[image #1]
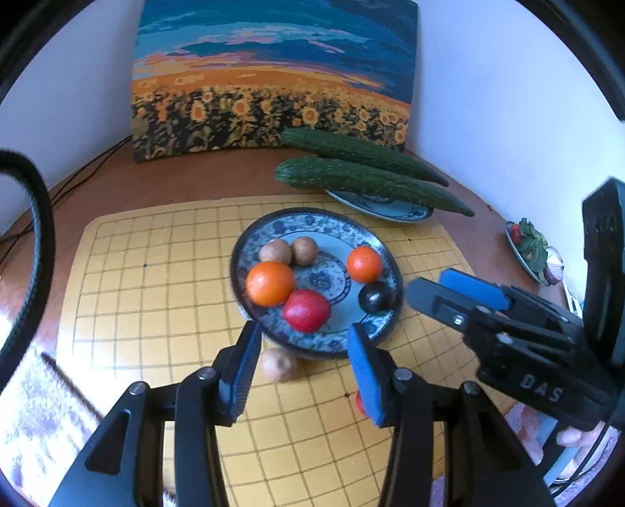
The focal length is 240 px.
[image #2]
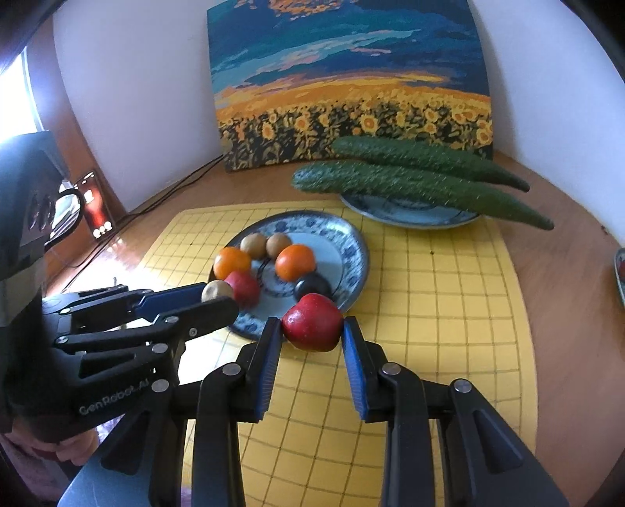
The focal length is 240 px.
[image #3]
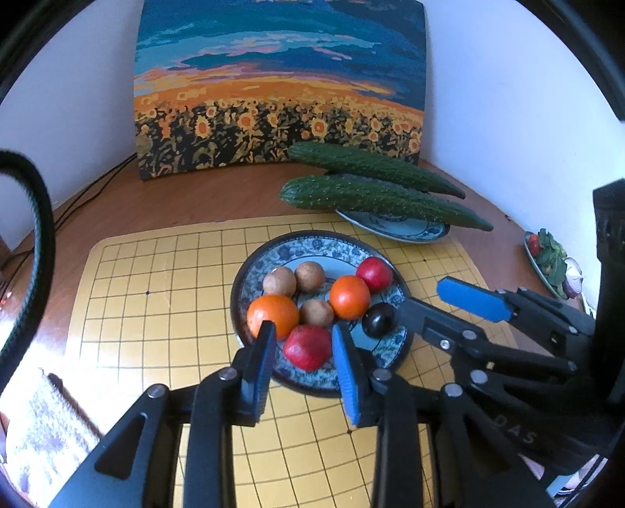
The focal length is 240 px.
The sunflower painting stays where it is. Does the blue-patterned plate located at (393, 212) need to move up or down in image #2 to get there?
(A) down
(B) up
(B) up
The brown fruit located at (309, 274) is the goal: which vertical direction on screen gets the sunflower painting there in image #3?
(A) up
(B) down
(B) down
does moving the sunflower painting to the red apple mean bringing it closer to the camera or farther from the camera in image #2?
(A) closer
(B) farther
(A) closer
